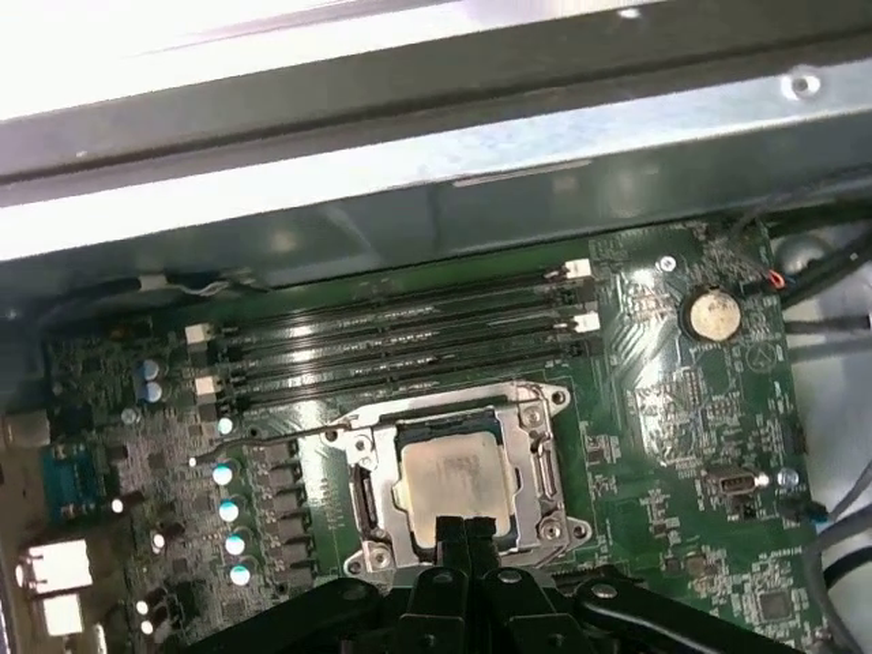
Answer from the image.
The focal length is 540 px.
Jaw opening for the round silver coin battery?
2.3 centimeters
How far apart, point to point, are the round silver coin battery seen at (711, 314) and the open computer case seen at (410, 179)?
18.1 centimeters
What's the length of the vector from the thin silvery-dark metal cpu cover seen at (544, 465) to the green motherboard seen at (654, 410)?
5.1 centimeters
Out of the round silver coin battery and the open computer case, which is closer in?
the open computer case
